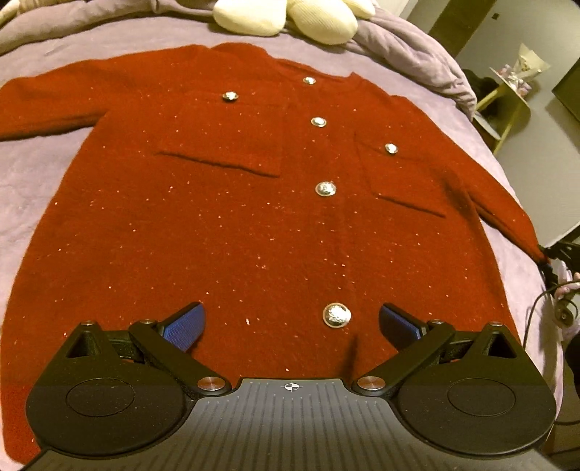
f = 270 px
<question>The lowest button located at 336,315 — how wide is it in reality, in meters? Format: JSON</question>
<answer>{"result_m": 0.019}</answer>
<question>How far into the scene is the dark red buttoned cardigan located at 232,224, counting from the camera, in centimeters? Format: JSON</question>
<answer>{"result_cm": 19.1}</answer>
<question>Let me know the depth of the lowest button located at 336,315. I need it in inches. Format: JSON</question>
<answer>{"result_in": 6.9}</answer>
